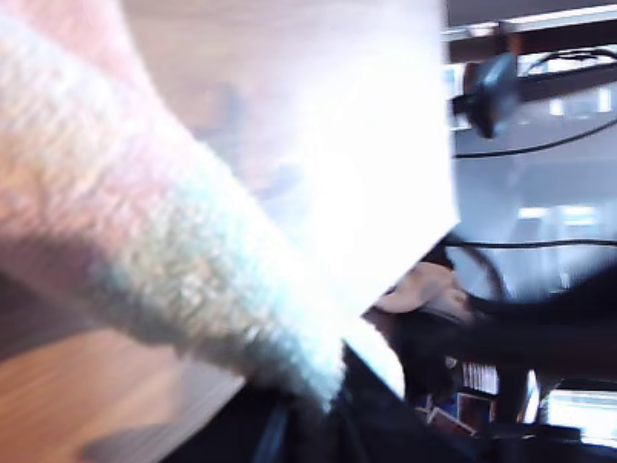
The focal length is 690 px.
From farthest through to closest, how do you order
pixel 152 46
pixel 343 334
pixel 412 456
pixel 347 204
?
1. pixel 347 204
2. pixel 152 46
3. pixel 343 334
4. pixel 412 456

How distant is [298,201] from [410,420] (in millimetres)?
265

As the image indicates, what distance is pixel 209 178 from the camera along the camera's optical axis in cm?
11.1

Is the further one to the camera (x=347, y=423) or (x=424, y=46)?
(x=424, y=46)

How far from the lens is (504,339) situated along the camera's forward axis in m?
0.172

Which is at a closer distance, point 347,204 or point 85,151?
point 85,151

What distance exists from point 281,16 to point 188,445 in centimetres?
28.7

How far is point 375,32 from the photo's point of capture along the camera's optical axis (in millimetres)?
472

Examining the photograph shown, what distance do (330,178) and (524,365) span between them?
241 millimetres

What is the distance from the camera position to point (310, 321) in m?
0.104

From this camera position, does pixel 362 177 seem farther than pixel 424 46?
No

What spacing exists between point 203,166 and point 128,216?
0.053ft

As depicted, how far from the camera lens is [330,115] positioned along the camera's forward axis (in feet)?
1.310

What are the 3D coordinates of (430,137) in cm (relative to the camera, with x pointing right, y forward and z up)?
(10.5, 59.8, 8.1)

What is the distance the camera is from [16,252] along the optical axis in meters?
0.101

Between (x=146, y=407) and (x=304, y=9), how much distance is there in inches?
8.93

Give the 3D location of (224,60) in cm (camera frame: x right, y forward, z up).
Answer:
(-3.6, 29.5, 7.4)

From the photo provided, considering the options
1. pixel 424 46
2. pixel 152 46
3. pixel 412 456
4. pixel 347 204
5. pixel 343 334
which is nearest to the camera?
pixel 412 456

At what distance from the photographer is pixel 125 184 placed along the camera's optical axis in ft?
0.337

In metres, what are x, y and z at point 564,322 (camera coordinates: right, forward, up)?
(0.065, 0.180, -0.023)

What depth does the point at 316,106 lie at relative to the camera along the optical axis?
0.384 metres

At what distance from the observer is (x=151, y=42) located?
0.817 ft

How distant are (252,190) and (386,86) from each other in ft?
0.692
